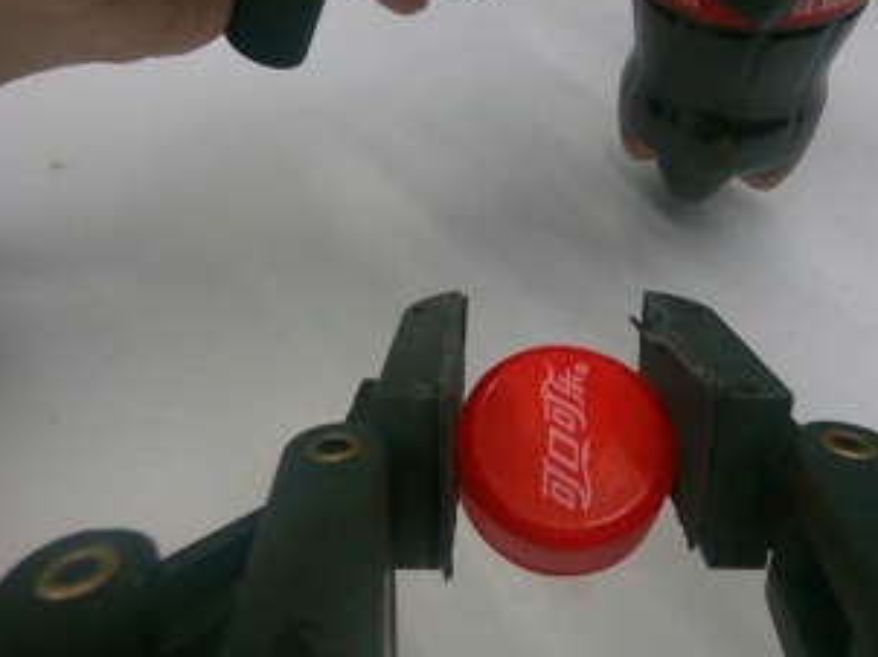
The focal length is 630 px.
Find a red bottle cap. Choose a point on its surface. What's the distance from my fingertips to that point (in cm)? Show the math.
Where the fingertips would meet: pixel (546, 344), depth ≈ 11.2 cm
Red bottle cap: pixel (568, 457), depth ≈ 8.1 cm
Ahead = object depth - fingertip depth = 8.1 - 11.2 = -3.1 cm
Right of the fingertips ≈ 0.0 cm
Down from the fingertips ≈ 1.3 cm
Straight-line distance = sqrt(ahead^2 + right^2 + down^2) = sqrt((-3.1)^2 + 0.0^2 + 1.3^2) = 3.4 cm
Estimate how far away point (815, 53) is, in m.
0.163
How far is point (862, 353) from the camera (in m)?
0.202
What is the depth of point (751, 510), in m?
0.076
